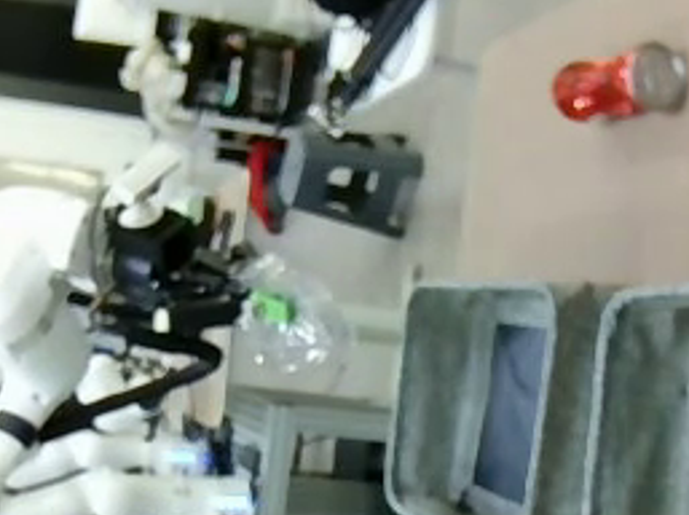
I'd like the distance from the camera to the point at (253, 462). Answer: Depth: 227.9 cm.
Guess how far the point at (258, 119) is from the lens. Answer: About 475.2 cm from the camera.
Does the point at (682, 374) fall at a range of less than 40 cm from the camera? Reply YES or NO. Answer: NO
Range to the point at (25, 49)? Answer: 556.2 cm, roughly.
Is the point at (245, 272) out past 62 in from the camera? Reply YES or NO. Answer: NO
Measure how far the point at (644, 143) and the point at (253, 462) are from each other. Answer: roughly 168.8 cm
